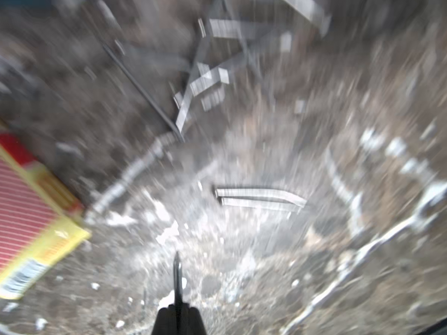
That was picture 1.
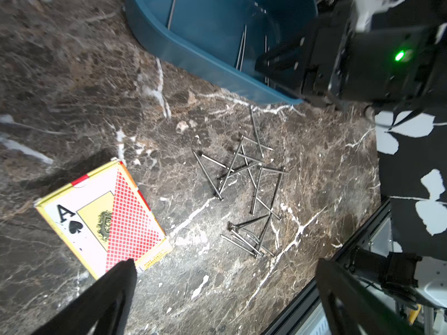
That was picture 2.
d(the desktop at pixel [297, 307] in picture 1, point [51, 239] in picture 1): 7.4 inches
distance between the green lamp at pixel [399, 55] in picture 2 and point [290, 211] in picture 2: 10.2 inches
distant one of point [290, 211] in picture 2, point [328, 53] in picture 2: point [290, 211] in picture 2
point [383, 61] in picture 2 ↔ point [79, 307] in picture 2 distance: 9.2 inches
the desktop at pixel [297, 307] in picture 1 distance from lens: 8.3 inches
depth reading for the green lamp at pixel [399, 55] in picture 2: 5.6 inches
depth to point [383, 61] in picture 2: 5.8 inches
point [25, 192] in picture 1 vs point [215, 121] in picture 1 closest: point [25, 192] in picture 1
